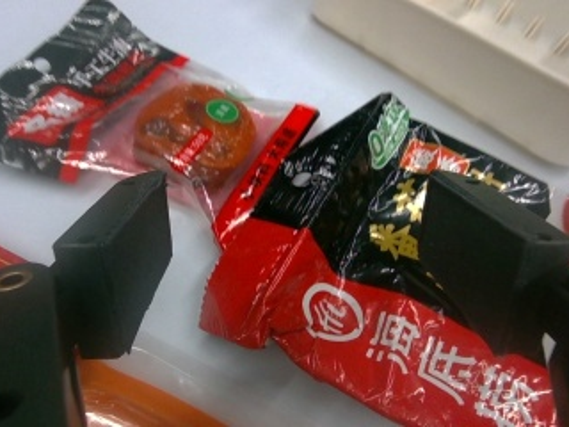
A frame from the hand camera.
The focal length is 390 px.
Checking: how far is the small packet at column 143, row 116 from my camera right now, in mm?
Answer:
Approximately 194 mm.
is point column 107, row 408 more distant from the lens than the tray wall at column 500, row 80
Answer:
No.
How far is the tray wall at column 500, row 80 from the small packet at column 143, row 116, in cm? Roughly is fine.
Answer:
Approximately 20 cm.
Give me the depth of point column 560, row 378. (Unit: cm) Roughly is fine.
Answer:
Approximately 7 cm.
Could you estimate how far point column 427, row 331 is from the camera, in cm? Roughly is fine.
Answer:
Approximately 14 cm.
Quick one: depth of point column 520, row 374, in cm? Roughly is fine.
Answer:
Approximately 14 cm.
